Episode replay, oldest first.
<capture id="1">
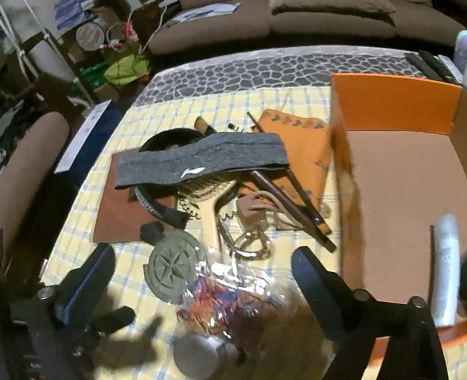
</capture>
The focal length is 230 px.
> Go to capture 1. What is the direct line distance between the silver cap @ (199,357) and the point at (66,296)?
0.160m
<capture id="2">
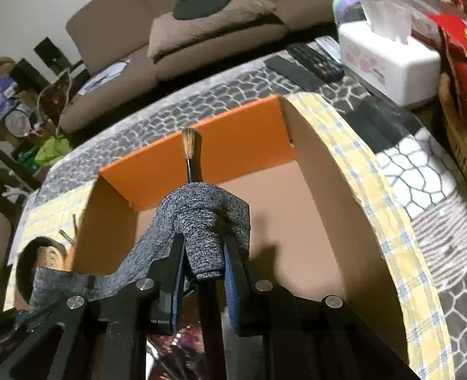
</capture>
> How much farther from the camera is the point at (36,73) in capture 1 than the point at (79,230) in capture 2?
0.456m
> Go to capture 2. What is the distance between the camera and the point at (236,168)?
0.279m
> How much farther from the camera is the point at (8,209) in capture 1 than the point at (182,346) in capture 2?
0.309m
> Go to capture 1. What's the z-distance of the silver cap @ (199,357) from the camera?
0.170m
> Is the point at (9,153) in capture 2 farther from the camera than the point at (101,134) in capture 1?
Yes
